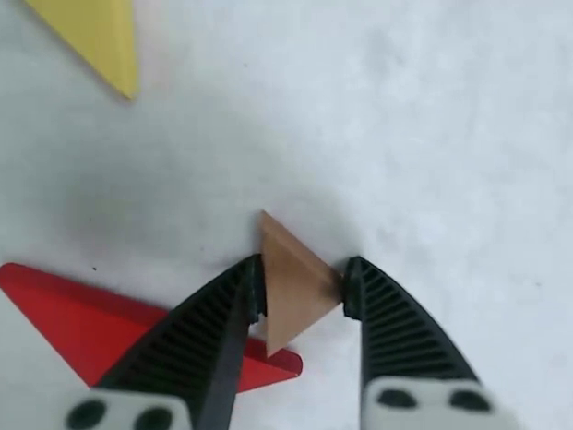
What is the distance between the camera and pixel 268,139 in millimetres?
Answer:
102 millimetres
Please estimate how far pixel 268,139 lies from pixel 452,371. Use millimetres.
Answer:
65 millimetres
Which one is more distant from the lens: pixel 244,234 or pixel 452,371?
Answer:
pixel 244,234
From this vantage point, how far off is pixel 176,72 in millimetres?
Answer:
97 millimetres
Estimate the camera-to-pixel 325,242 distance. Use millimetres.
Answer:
114 millimetres
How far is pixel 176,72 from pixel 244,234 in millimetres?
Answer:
44 millimetres
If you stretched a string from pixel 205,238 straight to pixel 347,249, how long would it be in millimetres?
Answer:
40 millimetres
